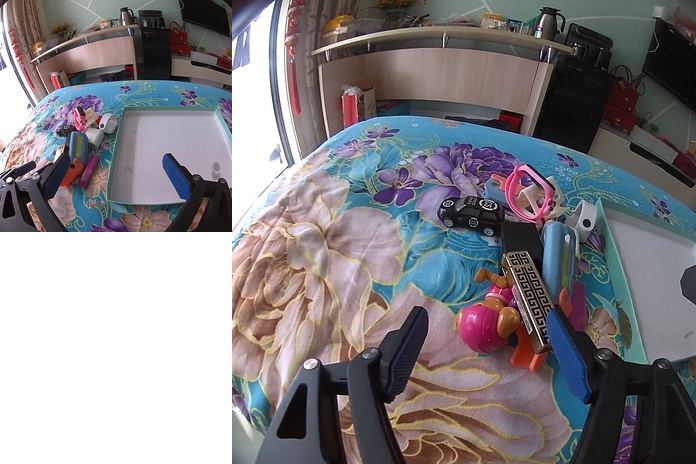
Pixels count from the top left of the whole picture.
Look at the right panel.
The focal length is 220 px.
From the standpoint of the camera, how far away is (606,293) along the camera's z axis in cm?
19.4

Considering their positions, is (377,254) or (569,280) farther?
(377,254)

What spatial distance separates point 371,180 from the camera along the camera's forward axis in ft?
0.90

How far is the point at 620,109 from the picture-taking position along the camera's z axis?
3.431 feet

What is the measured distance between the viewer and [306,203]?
23.2cm

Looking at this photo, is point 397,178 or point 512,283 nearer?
point 512,283

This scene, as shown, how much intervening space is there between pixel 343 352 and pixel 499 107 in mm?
1527

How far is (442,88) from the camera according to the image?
1.26 metres

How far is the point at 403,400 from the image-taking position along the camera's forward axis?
0.12 meters

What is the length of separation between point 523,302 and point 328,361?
16.3 cm

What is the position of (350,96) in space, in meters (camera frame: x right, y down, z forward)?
(-0.683, -0.812, 0.987)

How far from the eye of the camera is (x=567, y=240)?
0.580ft

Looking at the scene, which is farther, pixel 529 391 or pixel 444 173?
pixel 444 173

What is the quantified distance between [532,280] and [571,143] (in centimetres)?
133.7

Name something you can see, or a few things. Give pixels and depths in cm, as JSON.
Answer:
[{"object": "small black plastic toy car", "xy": [471, 215], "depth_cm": 22.6}]

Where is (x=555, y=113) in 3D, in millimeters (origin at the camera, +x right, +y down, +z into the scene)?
(517, -719, 1082)

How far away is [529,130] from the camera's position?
0.96 m

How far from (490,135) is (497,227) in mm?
269
